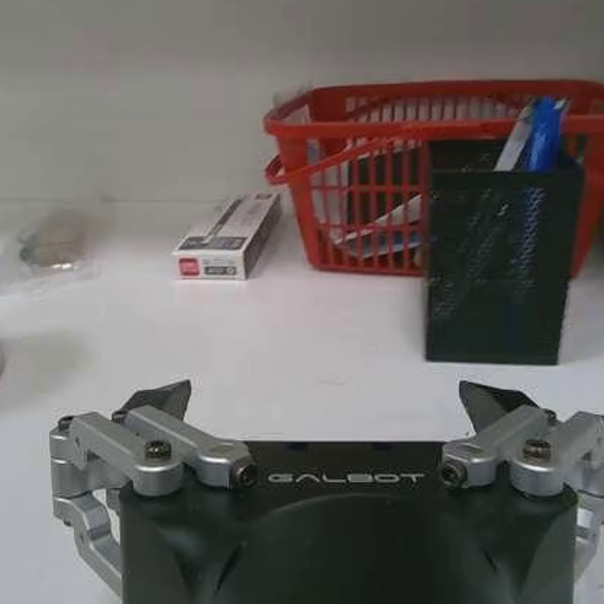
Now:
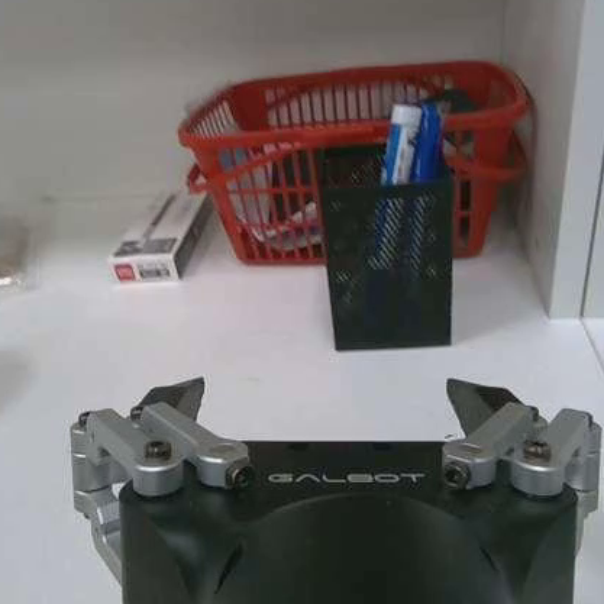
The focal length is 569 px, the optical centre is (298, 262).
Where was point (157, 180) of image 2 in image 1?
[222, 185]
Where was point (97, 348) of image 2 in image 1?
[158, 338]
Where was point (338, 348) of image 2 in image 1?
[428, 358]
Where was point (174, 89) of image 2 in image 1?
[252, 92]
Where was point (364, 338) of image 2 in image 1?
[458, 349]
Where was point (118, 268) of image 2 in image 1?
[182, 262]
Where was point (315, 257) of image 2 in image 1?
[395, 267]
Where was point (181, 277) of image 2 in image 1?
[248, 277]
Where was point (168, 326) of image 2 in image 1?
[235, 323]
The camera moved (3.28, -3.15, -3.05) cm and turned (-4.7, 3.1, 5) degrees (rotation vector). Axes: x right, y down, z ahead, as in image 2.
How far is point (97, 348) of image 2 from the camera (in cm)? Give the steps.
Same point in image 1: (158, 338)
Lens distortion: small
With the camera's turn undone = (158, 338) rotated by (4.7, -3.1, -5) degrees = (131, 305)
Parallax in y = 305 - 348 = -43 px
Pixels from centre = 305 - 262 = 43 px
Depth = (focal length * move down - pixels from centre * move ahead) / parallax = (569 * (-3.15) - 43 * (-3.05)) / (-43) = (-1792.35 - (-131.15)) / (-43) = -1661.2 / (-43) = 38.6 cm
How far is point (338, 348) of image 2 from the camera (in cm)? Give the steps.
Same point in image 1: (428, 358)
Lens distortion: small
With the camera's turn undone = (428, 358) rotated by (4.7, -3.1, -5) degrees = (401, 300)
Parallax in x = 401 - 338 = 63 px
Pixels from centre = 401 - 298 = 103 px
Depth = (focal length * move right - pixels from centre * move ahead) / parallax = (569 * 3.28 - 103 * (-3.05)) / 63 = (1866.32 - (-314.15)) / 63 = 2180.47 / 63 = 34.6 cm
